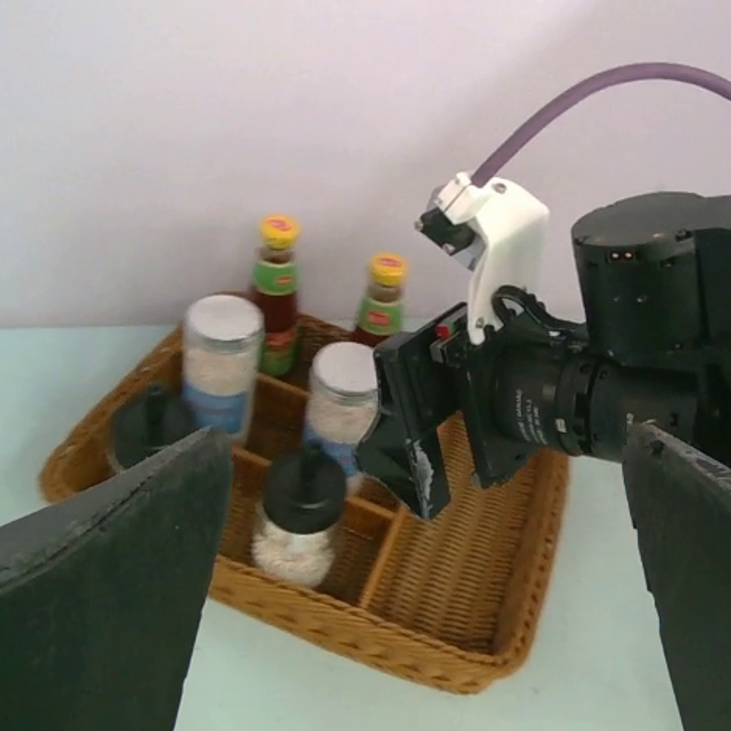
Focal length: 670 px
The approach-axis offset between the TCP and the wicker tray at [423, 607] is 0.112 metres.
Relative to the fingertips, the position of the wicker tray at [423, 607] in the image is lower.
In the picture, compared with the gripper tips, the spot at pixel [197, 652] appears lower.
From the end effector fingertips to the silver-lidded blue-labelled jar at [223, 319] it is 0.419 metres.
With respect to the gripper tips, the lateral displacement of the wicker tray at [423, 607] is 0.007 metres left.
